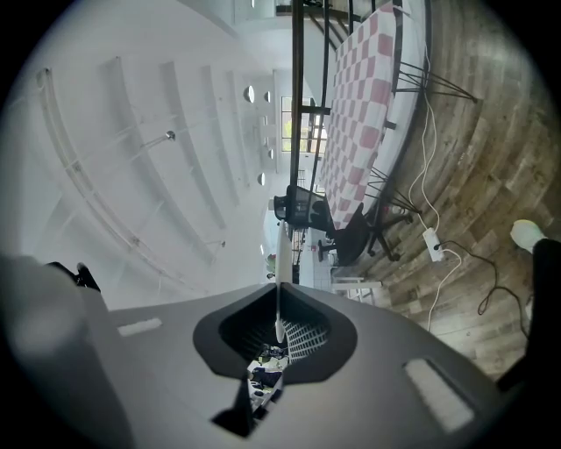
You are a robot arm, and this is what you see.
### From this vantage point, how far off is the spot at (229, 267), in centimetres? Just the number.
444.6

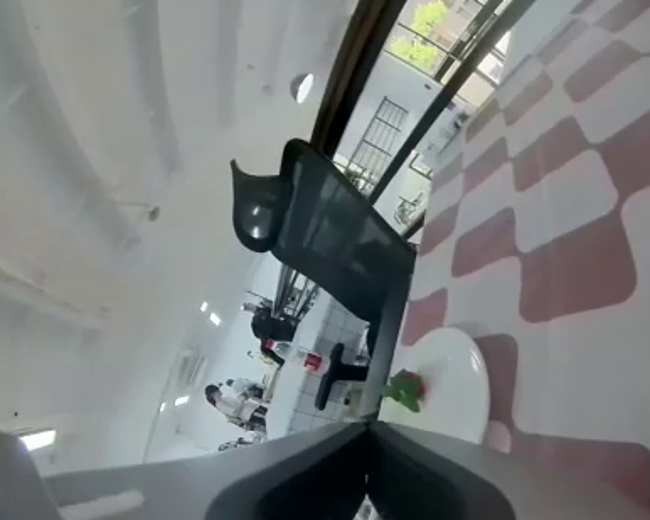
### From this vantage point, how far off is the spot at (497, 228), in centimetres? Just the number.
23.0

